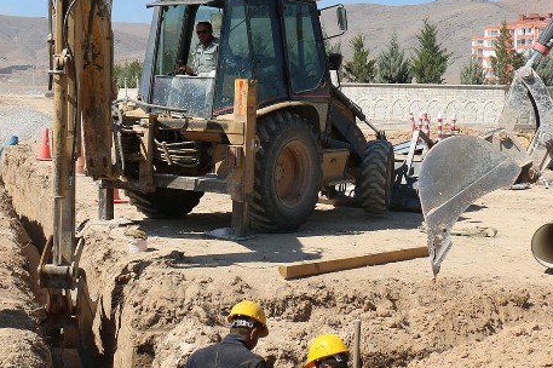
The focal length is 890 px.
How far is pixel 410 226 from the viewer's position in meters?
9.65

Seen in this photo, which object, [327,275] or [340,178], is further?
[340,178]

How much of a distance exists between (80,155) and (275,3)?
2.88 meters

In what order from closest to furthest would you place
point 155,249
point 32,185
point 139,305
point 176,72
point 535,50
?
point 535,50 → point 139,305 → point 155,249 → point 176,72 → point 32,185

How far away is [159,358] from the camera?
6.09m

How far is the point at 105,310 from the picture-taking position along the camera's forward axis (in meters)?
7.45

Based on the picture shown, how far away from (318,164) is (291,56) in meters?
1.14

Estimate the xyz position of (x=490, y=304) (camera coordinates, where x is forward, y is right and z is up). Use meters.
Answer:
(6.76, 1.59, -0.90)

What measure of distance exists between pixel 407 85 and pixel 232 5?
21.8 m

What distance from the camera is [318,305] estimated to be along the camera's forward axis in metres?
6.71

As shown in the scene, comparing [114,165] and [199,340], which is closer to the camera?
[199,340]

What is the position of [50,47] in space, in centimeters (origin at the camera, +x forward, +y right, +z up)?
(699, -179, 108)

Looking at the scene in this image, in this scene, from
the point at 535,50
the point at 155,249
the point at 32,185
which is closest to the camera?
the point at 535,50

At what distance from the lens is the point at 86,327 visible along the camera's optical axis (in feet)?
26.6

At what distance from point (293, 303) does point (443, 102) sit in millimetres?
22923

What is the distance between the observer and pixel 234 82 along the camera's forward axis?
28.1ft

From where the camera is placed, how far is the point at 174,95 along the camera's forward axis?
9049 millimetres

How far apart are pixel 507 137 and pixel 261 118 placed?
3.53 meters

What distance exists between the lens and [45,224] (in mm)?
10812

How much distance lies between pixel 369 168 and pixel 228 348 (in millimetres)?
5313

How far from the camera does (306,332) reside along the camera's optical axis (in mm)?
6272

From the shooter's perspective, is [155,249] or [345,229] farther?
[345,229]

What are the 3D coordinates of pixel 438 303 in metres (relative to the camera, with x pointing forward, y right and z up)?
(6.77, 1.21, -0.89)
